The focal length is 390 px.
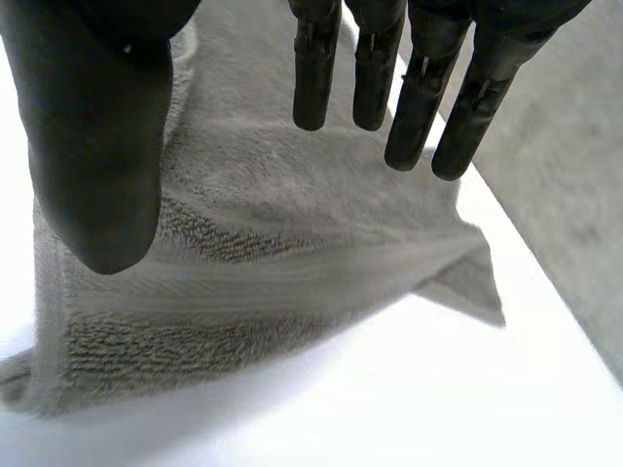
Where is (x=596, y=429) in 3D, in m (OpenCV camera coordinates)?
(0.303, 0.210, 0.399)

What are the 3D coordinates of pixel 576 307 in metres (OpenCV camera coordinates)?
(0.366, 0.106, 0.517)

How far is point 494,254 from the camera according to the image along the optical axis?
47.5 centimetres

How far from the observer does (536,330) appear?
442 millimetres

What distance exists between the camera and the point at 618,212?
487mm

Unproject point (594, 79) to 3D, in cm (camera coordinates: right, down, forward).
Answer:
(38.2, -20.2, 50.7)

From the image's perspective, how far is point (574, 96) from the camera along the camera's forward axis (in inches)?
20.59

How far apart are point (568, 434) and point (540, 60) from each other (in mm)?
490

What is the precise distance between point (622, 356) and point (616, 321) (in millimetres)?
44

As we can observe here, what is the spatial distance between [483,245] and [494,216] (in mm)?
106

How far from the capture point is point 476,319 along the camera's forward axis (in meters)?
0.382

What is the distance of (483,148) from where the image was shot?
615 millimetres

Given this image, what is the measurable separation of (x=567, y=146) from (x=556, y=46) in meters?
0.145

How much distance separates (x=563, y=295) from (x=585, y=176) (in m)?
0.165

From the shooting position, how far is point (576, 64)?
1.711 feet

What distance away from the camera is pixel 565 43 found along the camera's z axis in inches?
20.96

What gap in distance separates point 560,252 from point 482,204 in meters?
0.127

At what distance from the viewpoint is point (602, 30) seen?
0.501 m
